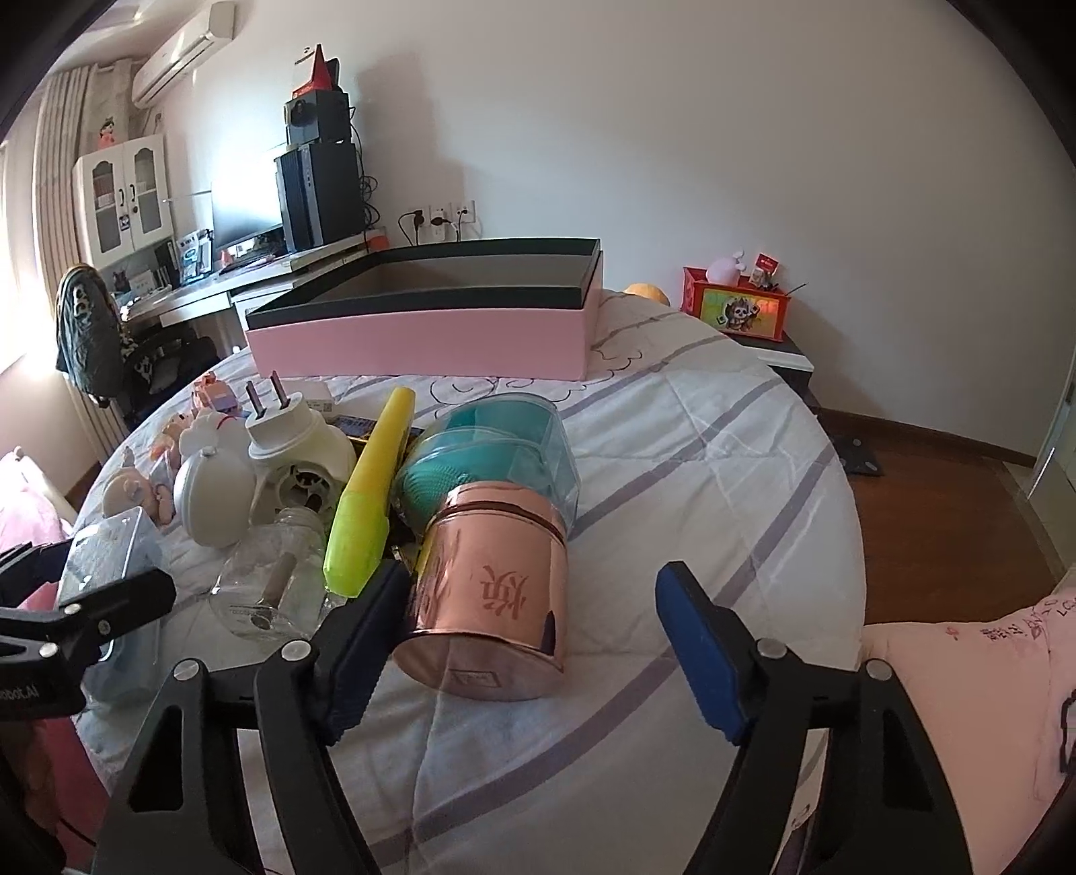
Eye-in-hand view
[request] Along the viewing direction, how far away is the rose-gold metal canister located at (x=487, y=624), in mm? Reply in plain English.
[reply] From where the picture was taken, the rose-gold metal canister located at (x=487, y=624) is about 88 mm away.
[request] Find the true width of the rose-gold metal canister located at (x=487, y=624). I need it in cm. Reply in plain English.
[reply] To grasp the rose-gold metal canister located at (x=487, y=624), the gripper must open about 4.0 cm.
